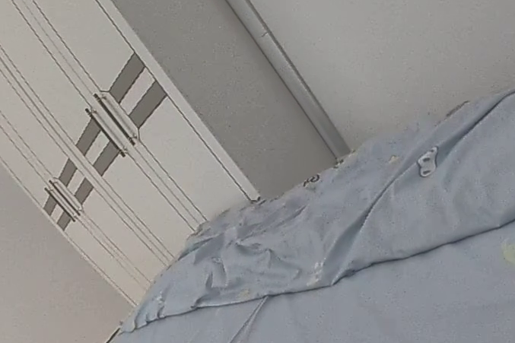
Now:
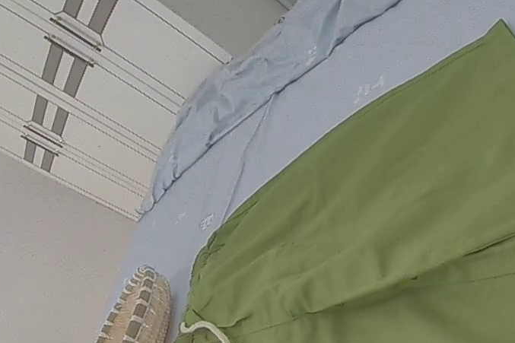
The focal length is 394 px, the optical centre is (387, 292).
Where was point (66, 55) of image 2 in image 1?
[102, 134]
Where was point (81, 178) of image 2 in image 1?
[92, 249]
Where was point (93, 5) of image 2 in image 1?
[137, 98]
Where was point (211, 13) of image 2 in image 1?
[252, 142]
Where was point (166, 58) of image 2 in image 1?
[195, 174]
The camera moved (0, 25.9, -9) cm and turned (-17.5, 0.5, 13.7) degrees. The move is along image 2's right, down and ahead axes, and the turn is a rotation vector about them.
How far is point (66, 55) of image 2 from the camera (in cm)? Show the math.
Same point in image 1: (102, 134)
Lens distortion: too large to triangulate
Depth ≈ 115.5 cm
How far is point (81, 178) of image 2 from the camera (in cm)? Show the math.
Same point in image 1: (92, 249)
Lens distortion: too large to triangulate
Depth ≈ 188.8 cm
